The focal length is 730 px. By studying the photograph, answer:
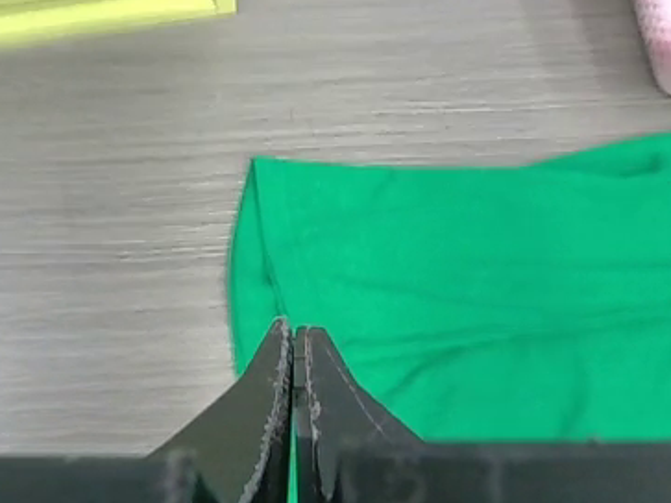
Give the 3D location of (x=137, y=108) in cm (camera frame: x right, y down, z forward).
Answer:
(-13.7, -9.9, 49.6)

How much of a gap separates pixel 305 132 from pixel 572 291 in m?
0.206

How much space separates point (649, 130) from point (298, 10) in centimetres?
26.9

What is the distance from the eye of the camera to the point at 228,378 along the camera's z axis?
0.441 meters

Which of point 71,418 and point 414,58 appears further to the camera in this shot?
point 414,58

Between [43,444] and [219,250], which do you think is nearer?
[43,444]

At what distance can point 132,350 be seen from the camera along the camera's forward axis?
17.40 inches

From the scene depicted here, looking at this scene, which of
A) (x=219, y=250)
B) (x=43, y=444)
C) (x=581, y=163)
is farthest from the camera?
(x=581, y=163)

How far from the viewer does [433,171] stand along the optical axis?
496mm

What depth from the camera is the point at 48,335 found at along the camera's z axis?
441mm

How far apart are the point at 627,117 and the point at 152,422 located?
387mm

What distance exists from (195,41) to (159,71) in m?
0.035

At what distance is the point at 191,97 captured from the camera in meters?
0.503

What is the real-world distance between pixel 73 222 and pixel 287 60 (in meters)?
0.188

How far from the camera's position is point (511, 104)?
522mm

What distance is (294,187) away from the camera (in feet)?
1.582

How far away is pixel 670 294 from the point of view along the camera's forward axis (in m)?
0.475

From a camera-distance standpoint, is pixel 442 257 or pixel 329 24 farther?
pixel 329 24

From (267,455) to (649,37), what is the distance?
1.746 feet

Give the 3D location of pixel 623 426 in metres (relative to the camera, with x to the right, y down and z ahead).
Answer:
(0.176, 0.107, 0.447)

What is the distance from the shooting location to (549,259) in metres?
0.478

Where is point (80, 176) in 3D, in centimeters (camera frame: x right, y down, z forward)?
(-17.0, -5.0, 47.6)

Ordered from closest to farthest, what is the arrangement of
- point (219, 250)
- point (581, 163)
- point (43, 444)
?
point (43, 444), point (219, 250), point (581, 163)
